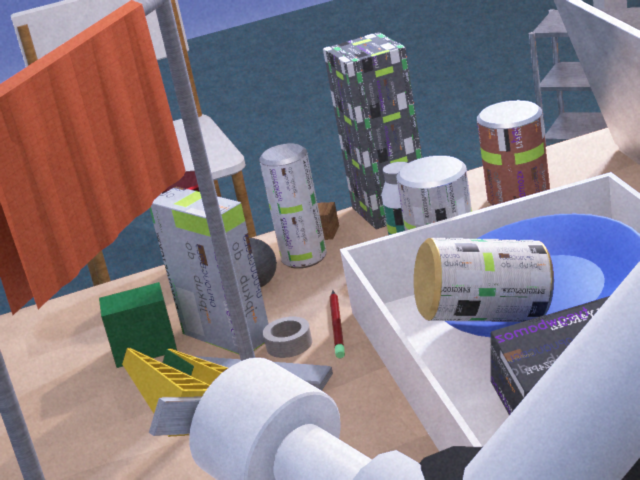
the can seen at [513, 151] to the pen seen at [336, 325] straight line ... 0.31m
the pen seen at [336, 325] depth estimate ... 1.24m
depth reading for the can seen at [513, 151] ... 1.38m
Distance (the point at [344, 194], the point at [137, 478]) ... 2.78m
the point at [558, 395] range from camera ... 0.66m
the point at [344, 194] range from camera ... 3.83m
